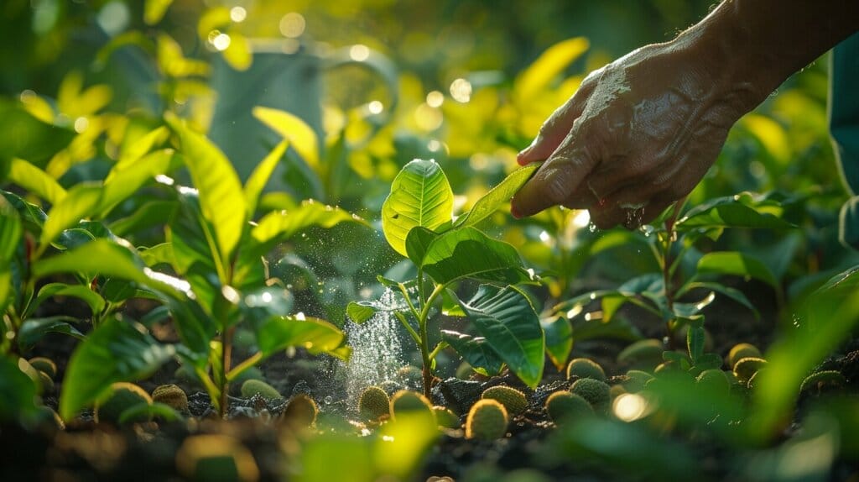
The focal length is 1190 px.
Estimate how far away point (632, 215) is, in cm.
108.1
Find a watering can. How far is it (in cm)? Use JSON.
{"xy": [284, 93], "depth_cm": 178.2}
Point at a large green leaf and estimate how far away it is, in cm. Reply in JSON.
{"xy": [215, 188], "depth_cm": 79.3}
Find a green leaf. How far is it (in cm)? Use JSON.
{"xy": [111, 266], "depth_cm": 71.3}
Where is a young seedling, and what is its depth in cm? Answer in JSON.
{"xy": [454, 265], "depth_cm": 86.3}
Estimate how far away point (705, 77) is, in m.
1.040
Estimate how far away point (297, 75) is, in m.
1.784
